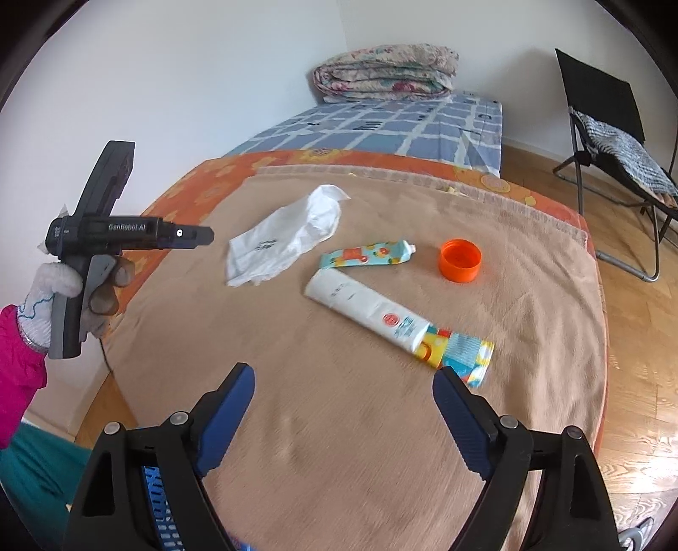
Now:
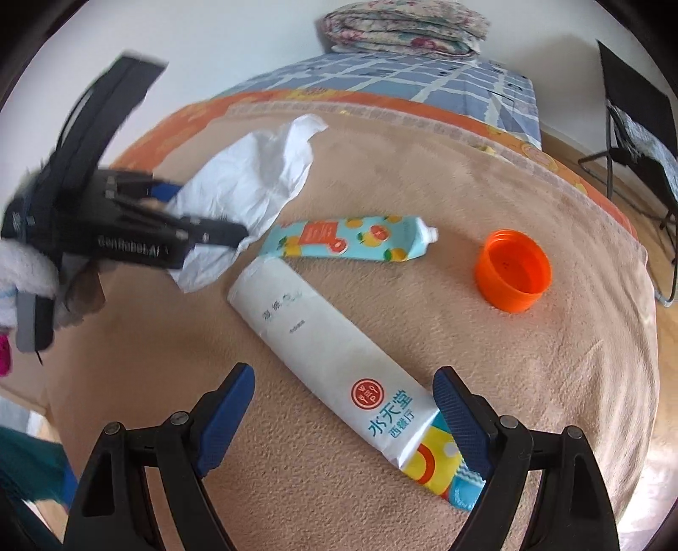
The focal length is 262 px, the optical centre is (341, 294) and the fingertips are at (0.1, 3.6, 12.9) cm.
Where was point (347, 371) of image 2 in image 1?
[379, 312]
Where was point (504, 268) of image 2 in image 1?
[456, 260]
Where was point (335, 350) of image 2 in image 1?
[372, 304]
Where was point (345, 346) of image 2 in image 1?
[377, 302]
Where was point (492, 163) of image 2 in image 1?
[452, 199]
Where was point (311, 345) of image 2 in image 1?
[359, 303]
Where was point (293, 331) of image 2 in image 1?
[349, 299]
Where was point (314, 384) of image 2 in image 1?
[364, 320]
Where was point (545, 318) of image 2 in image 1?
[485, 283]
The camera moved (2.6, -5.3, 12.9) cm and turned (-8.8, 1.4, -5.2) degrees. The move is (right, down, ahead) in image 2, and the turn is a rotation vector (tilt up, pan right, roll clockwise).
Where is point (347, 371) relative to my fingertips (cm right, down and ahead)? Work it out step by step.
Same point in image 1: (379, 312)
Lens distortion: small
With the camera's turn undone = (379, 312) rotated by (8.8, -1.4, 5.2) degrees = (373, 275)
Parallax in y = 275 - 371 = -96 px
Pixels from centre = 275 - 294 = -19 px
Depth = (focal length * move down - pixels from centre * move ahead) / parallax = (262 * (-5.3) - (-19) * 12.9) / (-96) = (-1388.6 - (-245.1)) / (-96) = -1143.5 / (-96) = 11.9 cm
Right of the camera = (x - centre x) * depth / focal length = (347 - 341) * 11.9 / 262 = 0.3 cm
Down from the camera = (y - centre y) * depth / focal length = (371 - 294) * 11.9 / 262 = 3.5 cm
Offset = (right, down, depth) - fingertips = (0.3, 3.5, 11.9) - (0.1, 3.6, 12.9) = (0.2, -0.1, -1.0) cm
Between the fingers? yes
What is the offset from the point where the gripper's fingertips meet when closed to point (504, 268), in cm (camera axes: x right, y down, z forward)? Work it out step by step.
Same point in image 1: (456, 260)
Lens distortion: too large to triangulate
Depth by eye ~ 14.3 cm
Right of the camera ~ 10.4 cm
Down from the camera ~ -1.7 cm
Offset = (right, down, depth) - fingertips = (10.4, -1.7, 14.3) - (0.1, 3.6, 12.9) = (10.3, -5.3, 1.4) cm
Between the fingers? no
